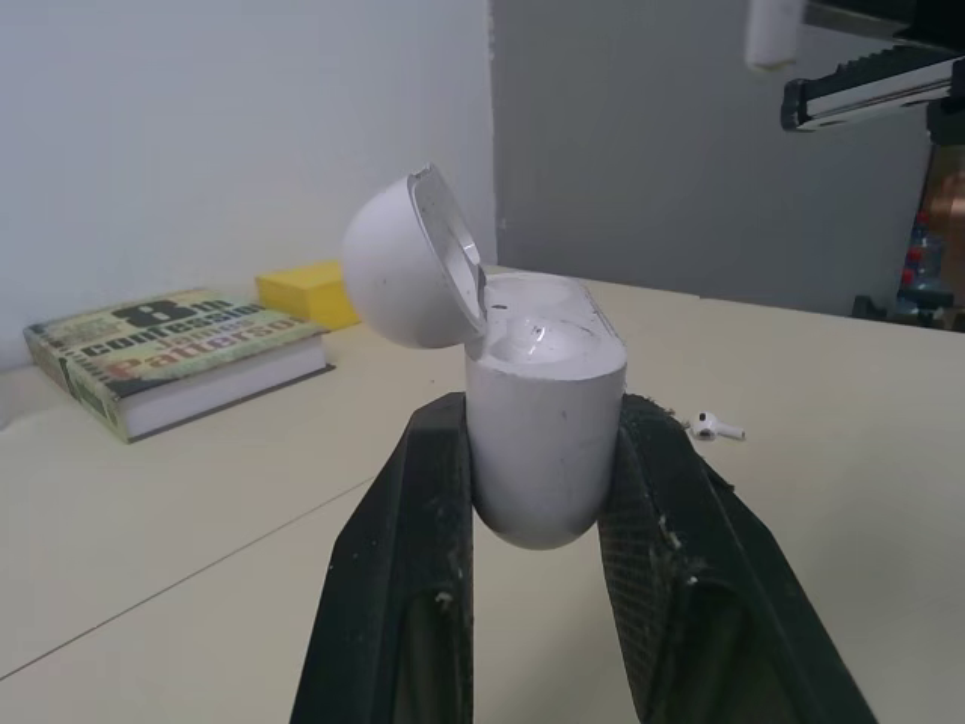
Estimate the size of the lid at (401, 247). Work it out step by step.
True size ≈ 2.0 cm
Endpoints: (378, 193), (444, 346)
Size in pixels = √((444 - 378)² + (346 - 193)²) = 167 px
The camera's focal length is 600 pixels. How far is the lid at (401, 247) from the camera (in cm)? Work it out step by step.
Depth = focal length · true size / size in pixels = 600 · 2.0 / 167 = 7.2 cm
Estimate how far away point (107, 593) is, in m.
0.255
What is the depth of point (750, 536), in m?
0.064
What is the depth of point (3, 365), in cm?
52.1
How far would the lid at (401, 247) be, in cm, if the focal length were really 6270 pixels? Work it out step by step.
Depth = focal length · true size / size in pixels = 6270 · 2.0 / 167 = 75.1 cm
